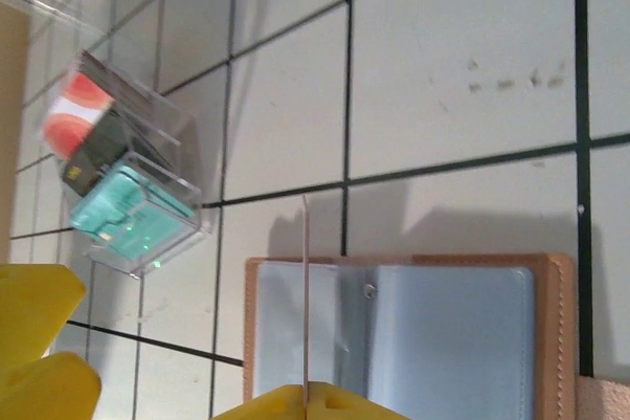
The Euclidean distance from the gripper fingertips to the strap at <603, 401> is 4.1 in.
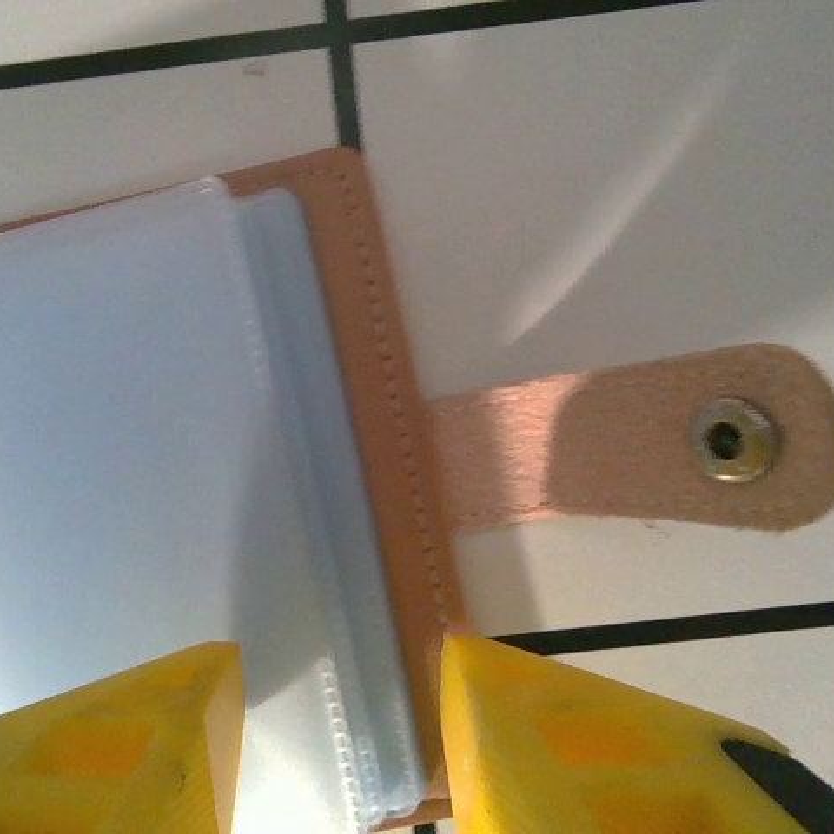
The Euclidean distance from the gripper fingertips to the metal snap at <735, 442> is 2.8 in.
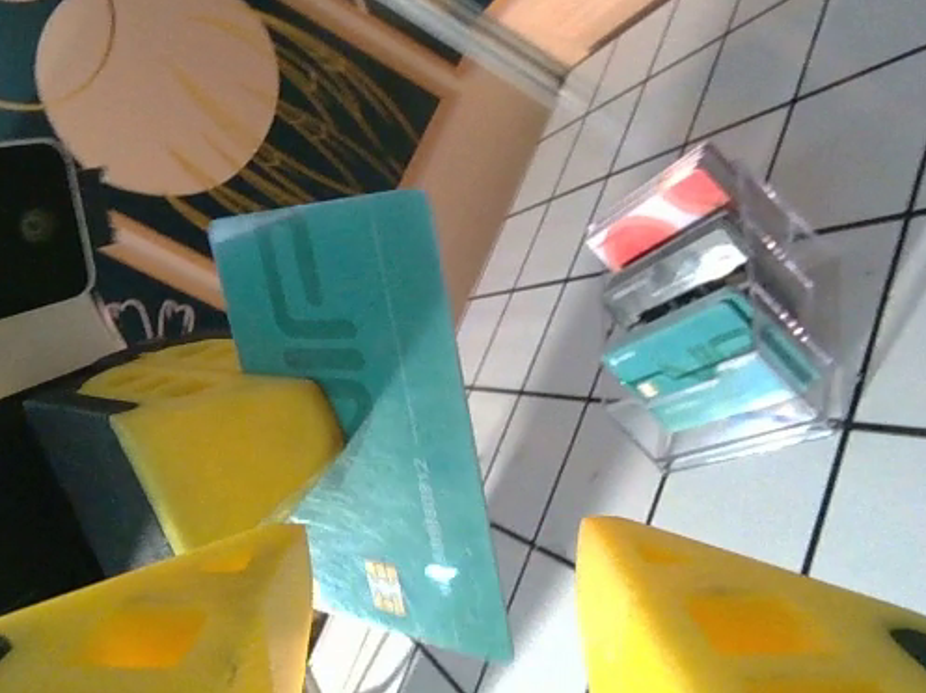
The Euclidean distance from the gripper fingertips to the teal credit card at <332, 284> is 2.1 in.
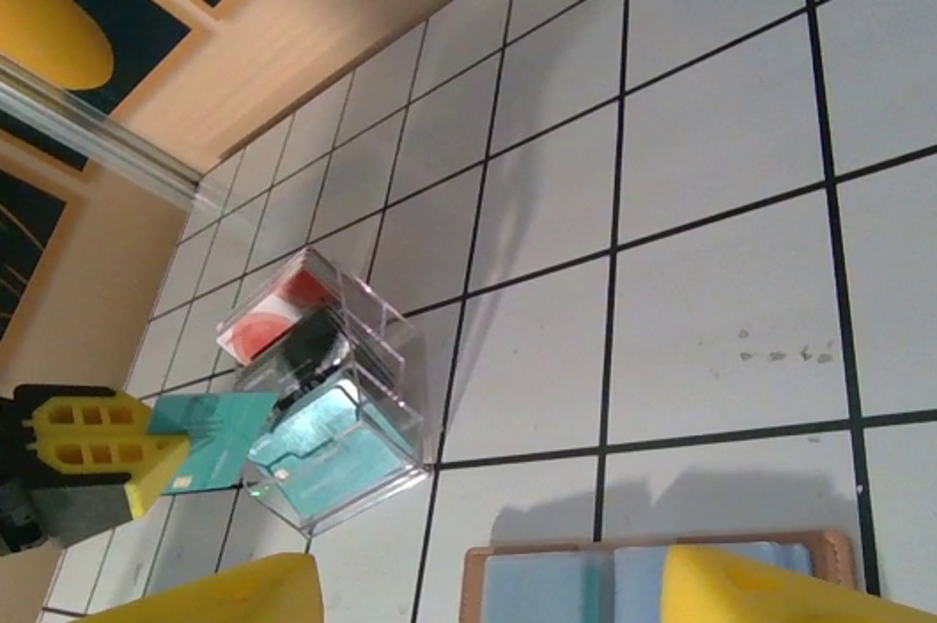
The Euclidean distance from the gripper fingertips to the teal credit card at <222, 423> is 10.1 in.
